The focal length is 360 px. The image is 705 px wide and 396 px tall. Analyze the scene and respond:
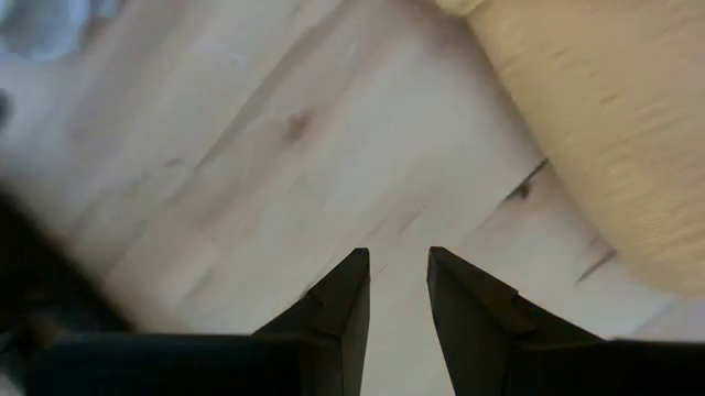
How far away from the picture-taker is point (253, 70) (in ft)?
0.638

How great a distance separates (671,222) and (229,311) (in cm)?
22.9

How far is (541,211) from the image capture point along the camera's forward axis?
176mm

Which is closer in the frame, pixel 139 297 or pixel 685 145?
pixel 685 145

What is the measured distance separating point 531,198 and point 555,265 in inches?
1.41

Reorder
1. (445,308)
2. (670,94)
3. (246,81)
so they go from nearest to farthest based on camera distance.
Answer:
(445,308) < (670,94) < (246,81)

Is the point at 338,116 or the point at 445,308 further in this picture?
the point at 338,116

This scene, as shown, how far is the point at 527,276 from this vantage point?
0.180 m

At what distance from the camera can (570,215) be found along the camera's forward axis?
174 millimetres

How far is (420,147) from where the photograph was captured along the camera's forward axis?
0.604ft

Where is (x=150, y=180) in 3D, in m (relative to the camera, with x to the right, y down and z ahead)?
(-0.122, -0.012, 0.210)

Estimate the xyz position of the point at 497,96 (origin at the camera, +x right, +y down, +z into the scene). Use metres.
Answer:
(0.070, -0.052, 0.175)

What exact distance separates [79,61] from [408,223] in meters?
0.217

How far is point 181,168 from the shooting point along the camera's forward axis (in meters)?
0.207

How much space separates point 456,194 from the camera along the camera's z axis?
0.598 feet

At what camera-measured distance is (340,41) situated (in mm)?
186

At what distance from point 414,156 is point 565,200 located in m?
0.077

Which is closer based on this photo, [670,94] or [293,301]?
[670,94]

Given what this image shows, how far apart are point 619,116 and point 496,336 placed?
0.151 metres

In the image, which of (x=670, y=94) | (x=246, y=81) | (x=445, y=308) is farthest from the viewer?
(x=246, y=81)

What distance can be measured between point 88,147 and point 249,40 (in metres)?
0.121

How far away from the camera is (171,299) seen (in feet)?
0.705

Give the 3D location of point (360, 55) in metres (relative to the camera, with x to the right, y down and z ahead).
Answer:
(0.003, -0.076, 0.185)
